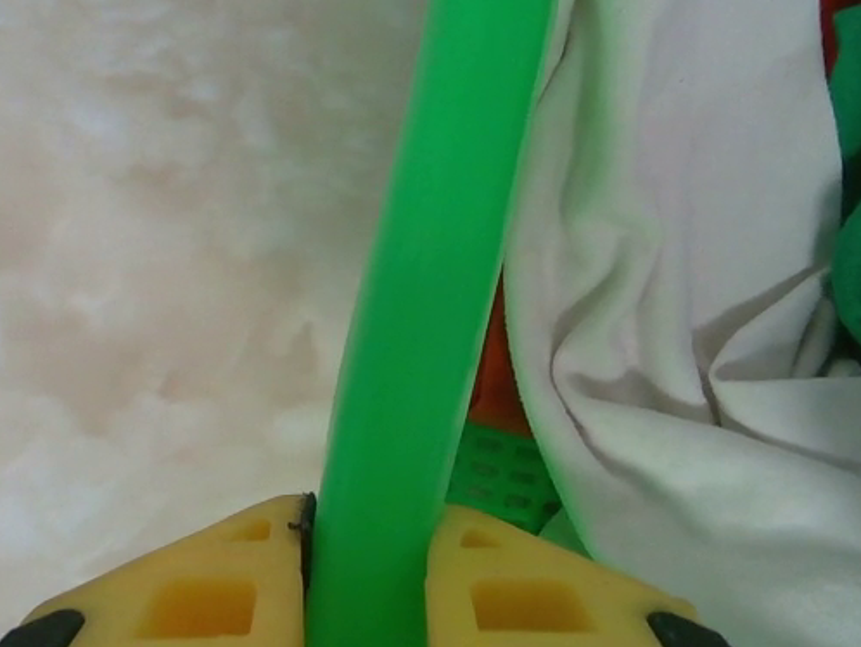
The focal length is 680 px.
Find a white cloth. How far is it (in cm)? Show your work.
Location: (742, 480)
Edges: (510, 330), (828, 255)
Size in the image = sqrt((828 - 510)^2 + (330 - 255)^2) = 327 px
Physical size: about 7.9 cm
Depth = focal length * physical size / size in the image = 680 * 7.9 / 327 = 16.4 cm
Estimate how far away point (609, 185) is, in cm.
14.3
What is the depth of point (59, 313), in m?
0.160
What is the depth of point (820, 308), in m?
0.164
